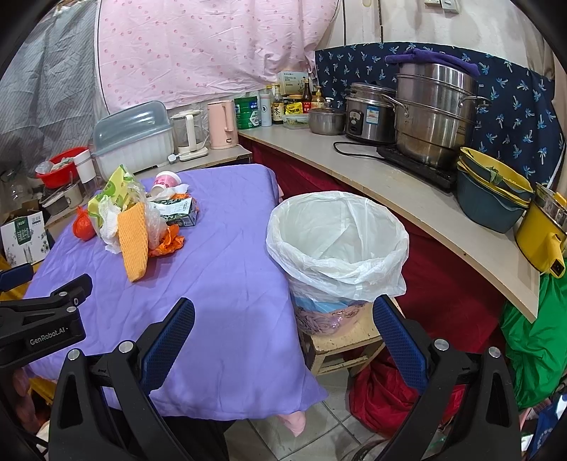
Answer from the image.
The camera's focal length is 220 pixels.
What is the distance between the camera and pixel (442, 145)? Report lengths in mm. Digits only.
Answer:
454
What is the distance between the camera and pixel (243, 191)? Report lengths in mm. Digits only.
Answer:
555
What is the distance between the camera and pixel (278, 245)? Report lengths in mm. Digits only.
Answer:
339
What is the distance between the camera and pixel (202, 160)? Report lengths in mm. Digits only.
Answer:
873
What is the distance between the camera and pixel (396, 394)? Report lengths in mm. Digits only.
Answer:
558
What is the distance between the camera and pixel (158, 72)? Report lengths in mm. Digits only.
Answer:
714
